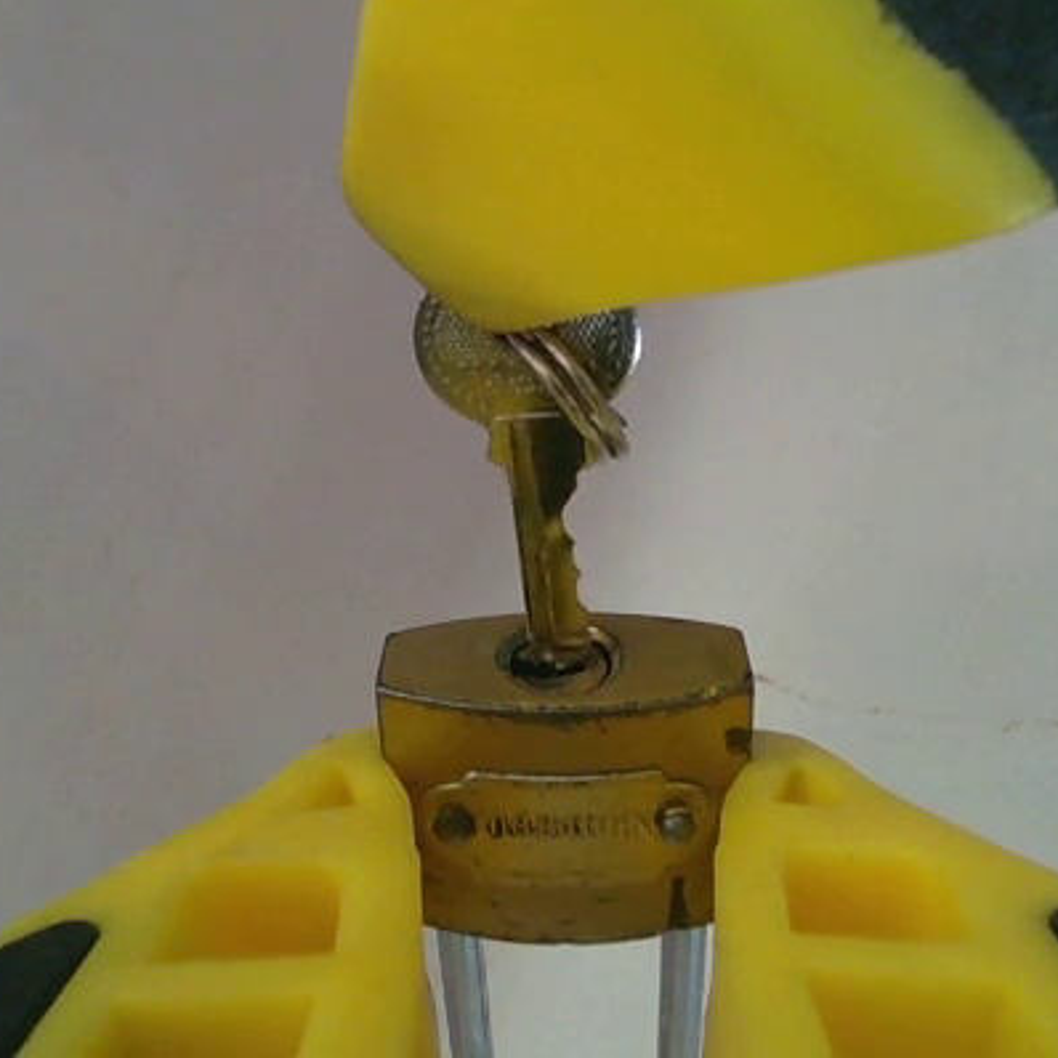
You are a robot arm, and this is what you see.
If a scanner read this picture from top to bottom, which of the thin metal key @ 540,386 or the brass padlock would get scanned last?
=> the brass padlock
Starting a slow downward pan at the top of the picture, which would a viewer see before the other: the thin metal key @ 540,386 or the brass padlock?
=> the thin metal key
